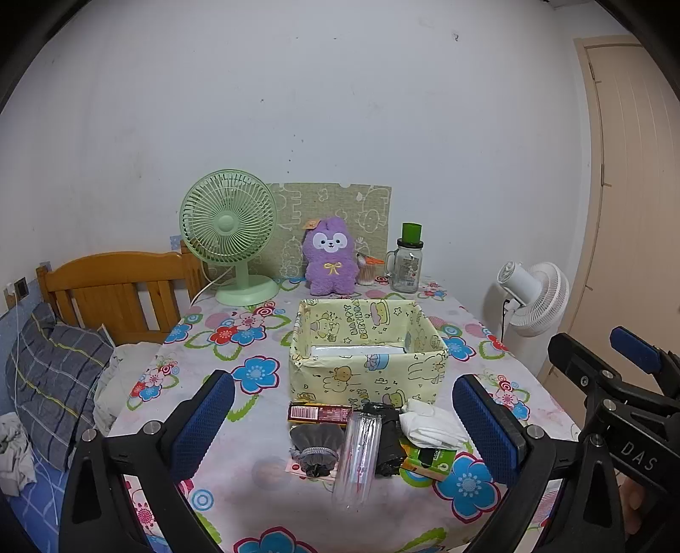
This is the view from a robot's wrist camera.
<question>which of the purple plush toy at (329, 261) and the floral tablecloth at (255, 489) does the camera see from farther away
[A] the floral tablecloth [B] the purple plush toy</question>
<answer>B</answer>
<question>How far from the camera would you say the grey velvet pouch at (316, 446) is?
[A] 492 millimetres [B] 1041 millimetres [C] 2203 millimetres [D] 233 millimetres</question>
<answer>D</answer>
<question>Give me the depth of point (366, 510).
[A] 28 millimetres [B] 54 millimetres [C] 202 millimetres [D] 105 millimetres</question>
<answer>C</answer>
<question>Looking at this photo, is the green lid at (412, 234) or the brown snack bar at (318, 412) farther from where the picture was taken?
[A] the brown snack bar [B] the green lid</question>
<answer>B</answer>
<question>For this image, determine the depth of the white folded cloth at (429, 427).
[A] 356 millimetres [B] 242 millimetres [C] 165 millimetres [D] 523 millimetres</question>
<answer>B</answer>
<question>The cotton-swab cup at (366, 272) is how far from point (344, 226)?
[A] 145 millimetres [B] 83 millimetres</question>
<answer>A</answer>
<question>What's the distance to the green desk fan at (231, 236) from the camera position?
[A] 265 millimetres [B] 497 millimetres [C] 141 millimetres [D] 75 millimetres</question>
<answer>B</answer>
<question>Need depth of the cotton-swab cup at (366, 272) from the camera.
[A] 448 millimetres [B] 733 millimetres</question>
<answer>B</answer>
